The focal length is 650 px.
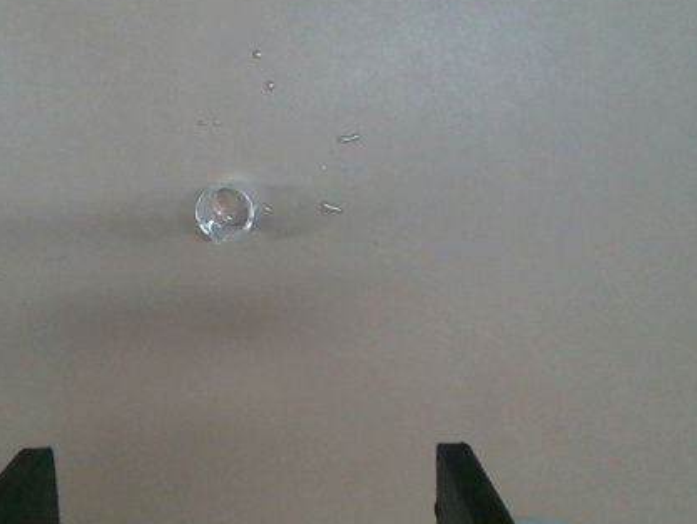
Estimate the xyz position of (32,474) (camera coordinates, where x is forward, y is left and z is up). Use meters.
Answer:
(0.140, 0.070, -0.047)

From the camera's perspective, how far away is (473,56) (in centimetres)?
58.8

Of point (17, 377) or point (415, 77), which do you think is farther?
point (17, 377)

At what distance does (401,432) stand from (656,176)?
345 millimetres

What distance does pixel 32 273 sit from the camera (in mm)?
619

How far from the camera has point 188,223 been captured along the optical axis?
2.011ft

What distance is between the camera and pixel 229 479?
675 millimetres

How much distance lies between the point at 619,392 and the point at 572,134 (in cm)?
25.9

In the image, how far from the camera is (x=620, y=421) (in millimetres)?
675

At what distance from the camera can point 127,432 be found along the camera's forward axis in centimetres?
66.0

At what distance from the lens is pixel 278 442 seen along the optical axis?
2.190 feet

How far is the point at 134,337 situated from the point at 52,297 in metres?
0.091

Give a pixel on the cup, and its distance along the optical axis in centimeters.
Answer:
[224, 215], 61.2 centimeters

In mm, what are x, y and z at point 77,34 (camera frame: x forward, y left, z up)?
(569, 252, 211)

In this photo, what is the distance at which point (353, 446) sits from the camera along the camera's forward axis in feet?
2.203

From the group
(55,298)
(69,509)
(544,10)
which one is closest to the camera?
(544,10)

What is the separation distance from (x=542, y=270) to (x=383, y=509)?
0.962 feet
